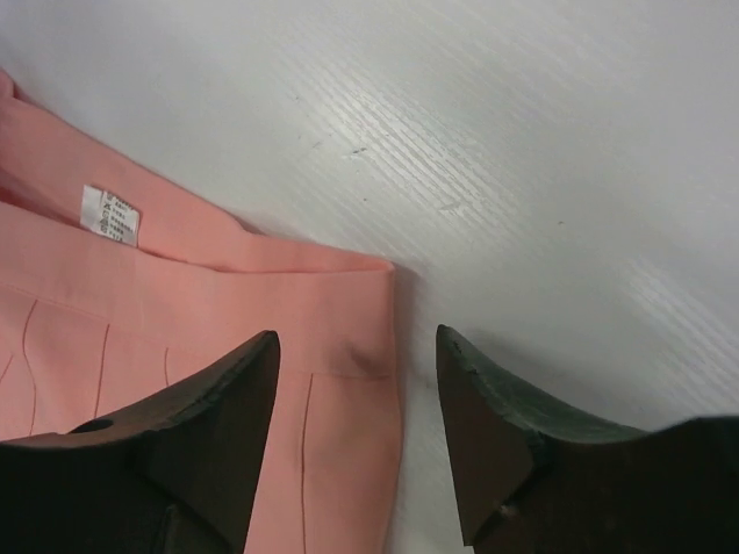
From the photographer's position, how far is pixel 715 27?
0.123 metres

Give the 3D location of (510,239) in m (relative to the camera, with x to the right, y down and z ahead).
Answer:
(0.046, -0.012, 0.148)

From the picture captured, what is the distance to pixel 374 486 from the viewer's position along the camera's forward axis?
166 mm

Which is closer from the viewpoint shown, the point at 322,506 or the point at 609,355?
the point at 609,355

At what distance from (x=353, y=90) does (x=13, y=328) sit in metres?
0.214

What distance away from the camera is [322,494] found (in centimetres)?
17.2

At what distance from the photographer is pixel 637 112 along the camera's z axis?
0.132 metres

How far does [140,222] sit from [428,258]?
13.7cm

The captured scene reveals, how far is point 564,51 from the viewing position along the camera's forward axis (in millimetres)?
139

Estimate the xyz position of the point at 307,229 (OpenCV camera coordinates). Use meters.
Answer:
(-0.024, -0.019, 0.179)

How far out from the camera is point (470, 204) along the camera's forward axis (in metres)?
0.153

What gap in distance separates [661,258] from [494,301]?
5.0 cm

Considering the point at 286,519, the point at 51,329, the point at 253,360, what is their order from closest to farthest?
the point at 253,360 → the point at 286,519 → the point at 51,329

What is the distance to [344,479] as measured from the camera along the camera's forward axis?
16.9 cm

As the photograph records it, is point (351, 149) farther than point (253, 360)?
Yes

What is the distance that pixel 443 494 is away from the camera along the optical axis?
161 mm

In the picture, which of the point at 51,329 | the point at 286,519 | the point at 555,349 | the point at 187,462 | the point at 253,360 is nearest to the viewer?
the point at 187,462

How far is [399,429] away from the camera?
0.164 metres

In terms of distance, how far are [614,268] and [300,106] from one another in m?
0.126

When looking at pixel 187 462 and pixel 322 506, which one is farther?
pixel 322 506

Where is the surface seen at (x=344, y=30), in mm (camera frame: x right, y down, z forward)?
(-9, -91, 169)

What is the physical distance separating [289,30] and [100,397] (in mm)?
188

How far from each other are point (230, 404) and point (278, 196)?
0.105 meters
